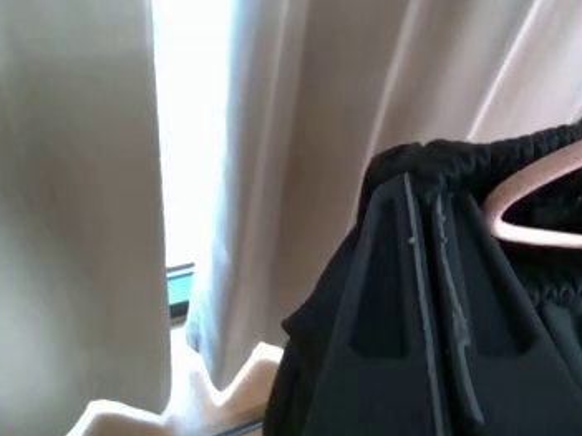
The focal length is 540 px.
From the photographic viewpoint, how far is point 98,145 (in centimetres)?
59.4

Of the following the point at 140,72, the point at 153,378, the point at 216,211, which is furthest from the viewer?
the point at 153,378

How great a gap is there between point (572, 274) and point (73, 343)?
2.818 feet

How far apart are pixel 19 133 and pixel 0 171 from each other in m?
0.054

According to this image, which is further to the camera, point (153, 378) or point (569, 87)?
point (153, 378)

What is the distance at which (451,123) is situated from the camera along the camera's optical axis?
743mm

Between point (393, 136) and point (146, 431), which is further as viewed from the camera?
point (146, 431)

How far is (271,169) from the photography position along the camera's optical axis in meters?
0.706

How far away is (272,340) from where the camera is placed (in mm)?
1156

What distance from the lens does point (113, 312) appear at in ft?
2.768

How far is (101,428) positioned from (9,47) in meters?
0.827

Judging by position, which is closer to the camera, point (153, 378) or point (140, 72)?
point (140, 72)

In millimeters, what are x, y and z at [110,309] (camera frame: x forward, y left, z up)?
(835, 256, -133)

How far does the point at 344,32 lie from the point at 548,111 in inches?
15.40

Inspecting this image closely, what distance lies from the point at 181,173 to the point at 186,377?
618 mm

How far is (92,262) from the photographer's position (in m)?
0.744

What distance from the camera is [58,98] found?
540mm

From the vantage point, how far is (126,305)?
32.86 inches

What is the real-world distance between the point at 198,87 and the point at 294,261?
0.407m

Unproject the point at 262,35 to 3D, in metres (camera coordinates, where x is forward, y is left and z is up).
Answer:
(0.527, 0.025, 0.174)

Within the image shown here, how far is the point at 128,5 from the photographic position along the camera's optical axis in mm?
475

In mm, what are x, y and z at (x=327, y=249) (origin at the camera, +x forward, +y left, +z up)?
(923, -64, -54)

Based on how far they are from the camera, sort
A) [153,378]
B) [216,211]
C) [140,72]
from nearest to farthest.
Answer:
[140,72] < [216,211] < [153,378]
